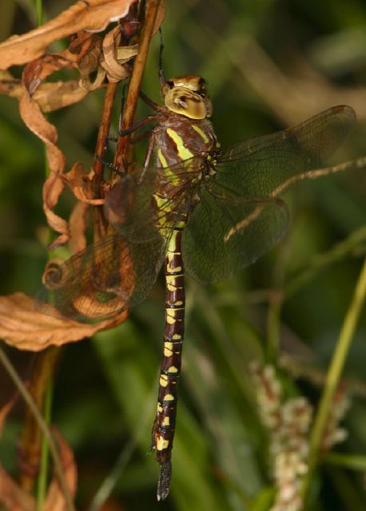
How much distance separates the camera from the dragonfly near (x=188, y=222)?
181 mm
